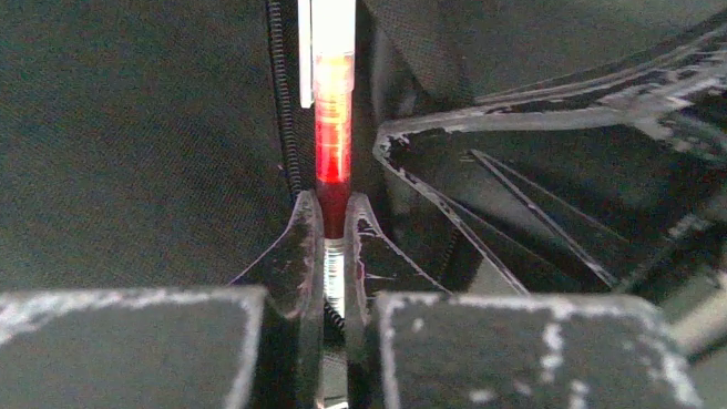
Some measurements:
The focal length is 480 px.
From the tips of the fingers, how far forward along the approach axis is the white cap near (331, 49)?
1.9 centimeters
